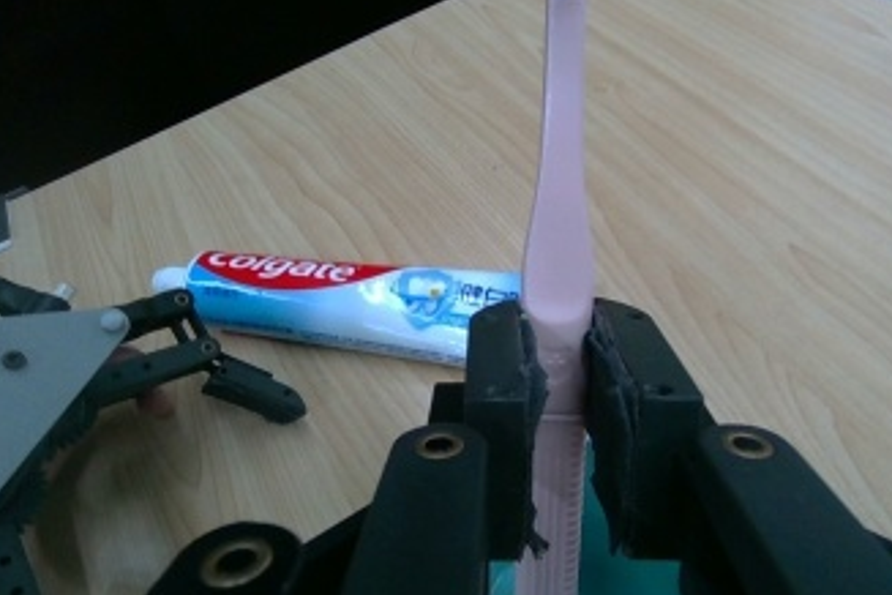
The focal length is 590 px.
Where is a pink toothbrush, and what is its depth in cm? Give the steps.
Pixel: (563, 438)
Edge pixels: (527, 315), (589, 317)
Span in the image = √((589 − 527)² + (317 − 315)²) = 62 px
Physical span ≈ 1.0 cm
Distance = focal length × physical span ÷ span in the image = 590 × 1.0 ÷ 62 = 9.5 cm
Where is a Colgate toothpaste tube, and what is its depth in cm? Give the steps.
Pixel: (377, 309)
Edge pixels: (332, 345), (338, 263)
Span in the image = √((338 − 332)² + (345 − 263)²) = 82 px
Physical span ≈ 3.7 cm
Distance = focal length × physical span ÷ span in the image = 590 × 3.7 ÷ 82 = 26.6 cm
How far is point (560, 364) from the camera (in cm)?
9.6
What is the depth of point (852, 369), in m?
0.246
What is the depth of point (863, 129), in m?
0.320
